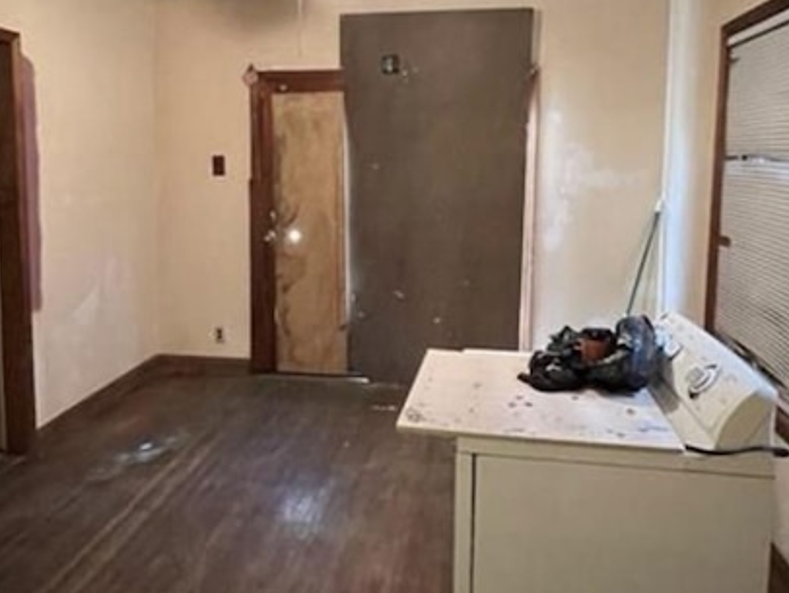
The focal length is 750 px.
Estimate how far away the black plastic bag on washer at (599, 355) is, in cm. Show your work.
Endpoints: (529, 357), (663, 357)
Actual span ≈ 33.2 cm
Span in pixels = 663 - 529 = 134 px
Depth = focal length × actual span / span in pixels = 750 × 33.2 / 134 = 185.8 cm
